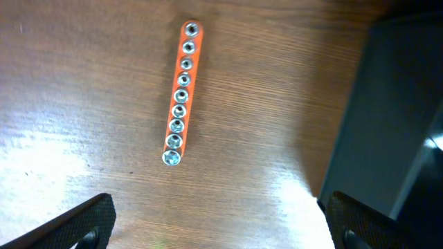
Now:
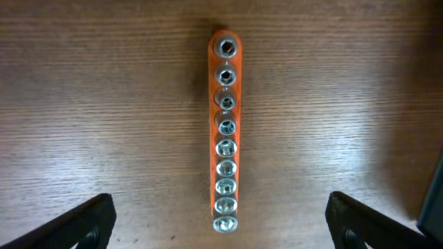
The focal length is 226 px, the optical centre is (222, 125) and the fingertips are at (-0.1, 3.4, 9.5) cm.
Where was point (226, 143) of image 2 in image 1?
[182, 92]
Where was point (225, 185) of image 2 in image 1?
[176, 125]
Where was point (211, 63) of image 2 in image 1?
[181, 38]
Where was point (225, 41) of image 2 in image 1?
[192, 25]
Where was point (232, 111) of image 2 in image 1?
[190, 72]
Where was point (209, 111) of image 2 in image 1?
[175, 70]
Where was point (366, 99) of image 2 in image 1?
[283, 89]
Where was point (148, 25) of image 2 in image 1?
[148, 8]
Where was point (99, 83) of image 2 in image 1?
[107, 39]
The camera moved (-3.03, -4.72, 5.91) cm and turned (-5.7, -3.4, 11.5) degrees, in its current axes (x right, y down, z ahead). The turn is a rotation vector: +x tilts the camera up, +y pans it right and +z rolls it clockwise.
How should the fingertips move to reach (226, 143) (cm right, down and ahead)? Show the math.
Same point in image 1: (182, 92)
Lens distortion: small
Corrected for the turn = (182, 92) rotated by (5.7, 3.4, -11.5) degrees = (187, 77)
Disparity in y = 77 − 143 = -66 px
Pixels from centre = 77 − 125 = -48 px
Depth = (focal length × move down − pixels from centre × move ahead) / disparity = (226 × (-4.72) − (-48) × 5.91) / (-66) = (-1066.72 − (-283.68)) / (-66) = -783.04 / (-66) = 11.9 cm
Right of the camera = (x − centre x) × depth / focal length = (226 − 222) × 11.9 / 226 = 0.2 cm
Down from the camera = (y − centre y) × depth / focal length = (143 − 125) × 11.9 / 226 = 0.9 cm
Offset = (right, down, depth) − fingertips = (0.2, 0.9, 11.9) − (-0.1, 3.4, 9.5) = (0.3, -2.5, 2.4) cm
Between the fingers? no
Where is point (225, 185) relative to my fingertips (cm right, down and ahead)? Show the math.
Same point in image 1: (176, 125)
Lens distortion: small
Corrected for the turn = (176, 125) rotated by (5.7, 3.4, -11.5) degrees = (188, 110)
Disparity in y = 110 − 185 = -75 px
Pixels from centre = 110 − 125 = -15 px
Depth = (focal length × move down − pixels from centre × move ahead) / disparity = (226 × (-4.72) − (-15) × 5.91) / (-75) = (-1066.72 − (-88.65)) / (-75) = -978.07 / (-75) = 13.0 cm
Right of the camera = (x − centre x) × depth / focal length = (225 − 222) × 13.0 / 226 = 0.2 cm
Down from the camera = (y − centre y) × depth / focal length = (185 − 125) × 13.0 / 226 = 3.5 cm
Offset = (right, down, depth) − fingertips = (0.2, 3.5, 13.0) − (-0.1, 3.4, 9.5) = (0.3, 0.1, 3.5) cm
Between the fingers? no
